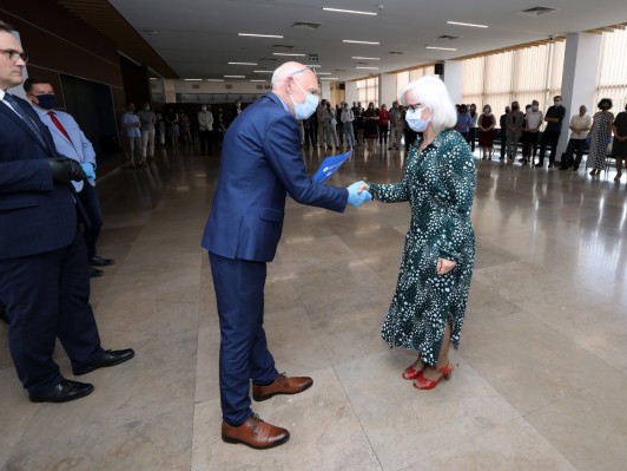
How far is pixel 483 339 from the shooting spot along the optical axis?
7.74ft

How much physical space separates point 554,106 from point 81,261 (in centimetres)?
965

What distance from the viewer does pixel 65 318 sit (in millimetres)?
2096

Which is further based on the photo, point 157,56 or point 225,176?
point 157,56

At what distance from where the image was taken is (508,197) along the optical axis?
19.4 feet

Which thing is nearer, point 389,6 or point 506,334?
point 506,334

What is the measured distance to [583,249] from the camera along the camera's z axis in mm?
3709

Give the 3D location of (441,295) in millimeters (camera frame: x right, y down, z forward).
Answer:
(588, 276, 1808)

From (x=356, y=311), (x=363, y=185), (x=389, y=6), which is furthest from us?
(x=389, y=6)

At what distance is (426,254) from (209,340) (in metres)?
1.44

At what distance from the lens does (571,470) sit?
1.48 m

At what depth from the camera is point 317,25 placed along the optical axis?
9135 millimetres

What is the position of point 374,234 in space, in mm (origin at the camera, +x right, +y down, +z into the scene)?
(682, -13, 4433)

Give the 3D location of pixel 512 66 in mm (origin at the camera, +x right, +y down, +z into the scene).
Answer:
(7080, -6002, 13944)

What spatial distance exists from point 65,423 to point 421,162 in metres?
2.00

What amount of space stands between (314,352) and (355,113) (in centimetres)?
1462

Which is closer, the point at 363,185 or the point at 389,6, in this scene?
the point at 363,185

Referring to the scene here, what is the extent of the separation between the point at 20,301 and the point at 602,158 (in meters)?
9.10

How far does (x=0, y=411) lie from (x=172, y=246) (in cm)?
241

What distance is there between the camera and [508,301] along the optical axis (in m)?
2.79

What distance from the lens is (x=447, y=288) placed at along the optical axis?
5.89 feet

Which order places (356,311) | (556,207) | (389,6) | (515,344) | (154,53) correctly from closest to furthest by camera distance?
(515,344) → (356,311) → (556,207) → (389,6) → (154,53)

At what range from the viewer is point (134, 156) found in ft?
34.4
